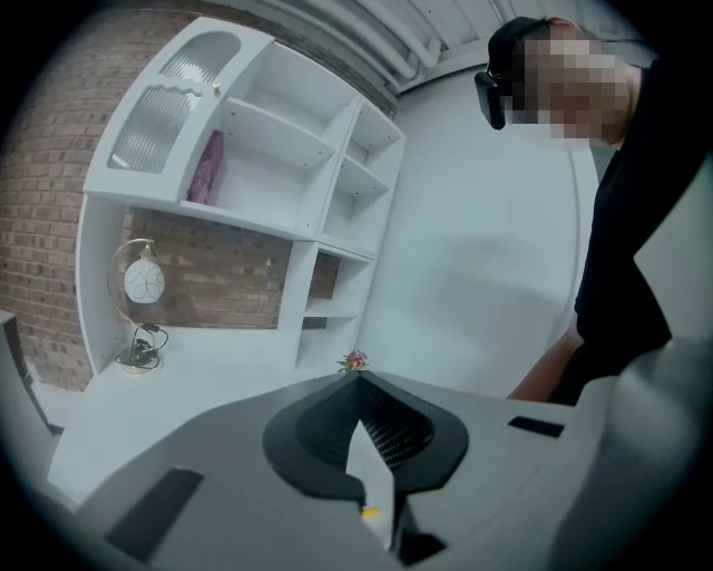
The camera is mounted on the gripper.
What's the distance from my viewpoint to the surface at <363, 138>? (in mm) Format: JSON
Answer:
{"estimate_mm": 733}
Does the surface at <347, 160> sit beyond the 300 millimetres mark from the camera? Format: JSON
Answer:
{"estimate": true}
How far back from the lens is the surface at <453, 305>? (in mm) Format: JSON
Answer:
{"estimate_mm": 649}
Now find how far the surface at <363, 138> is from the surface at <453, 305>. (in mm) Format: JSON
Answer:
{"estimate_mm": 955}
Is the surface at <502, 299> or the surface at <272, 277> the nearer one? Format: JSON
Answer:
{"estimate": "surface at <502, 299>"}
